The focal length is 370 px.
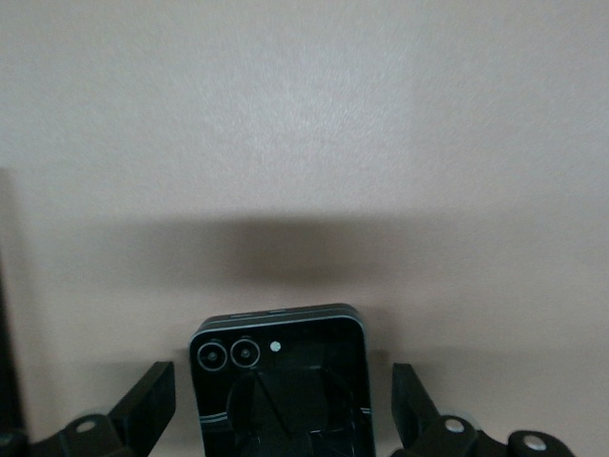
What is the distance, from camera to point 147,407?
12.5 centimetres

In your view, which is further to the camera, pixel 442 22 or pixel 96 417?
pixel 442 22

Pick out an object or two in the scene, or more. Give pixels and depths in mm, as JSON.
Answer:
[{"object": "small squarish black phone", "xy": [281, 380], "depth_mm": 143}]

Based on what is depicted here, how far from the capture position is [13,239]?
0.15 meters

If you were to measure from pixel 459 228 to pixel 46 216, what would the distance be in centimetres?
17.1

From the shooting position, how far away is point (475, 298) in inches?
6.20

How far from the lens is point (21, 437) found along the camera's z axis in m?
0.10

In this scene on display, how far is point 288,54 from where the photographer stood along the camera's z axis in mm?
143

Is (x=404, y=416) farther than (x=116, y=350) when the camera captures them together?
No

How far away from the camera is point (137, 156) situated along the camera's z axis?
0.15 meters

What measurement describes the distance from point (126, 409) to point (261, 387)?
0.05 m

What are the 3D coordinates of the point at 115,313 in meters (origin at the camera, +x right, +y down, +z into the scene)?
(-0.081, 0.034, 0.156)

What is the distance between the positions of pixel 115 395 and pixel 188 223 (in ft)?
0.28

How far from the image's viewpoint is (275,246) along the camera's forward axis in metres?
0.15

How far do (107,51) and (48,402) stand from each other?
15.0cm

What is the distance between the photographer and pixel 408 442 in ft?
0.40

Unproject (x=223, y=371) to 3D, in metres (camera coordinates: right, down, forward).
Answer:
(-0.033, 0.054, 0.142)
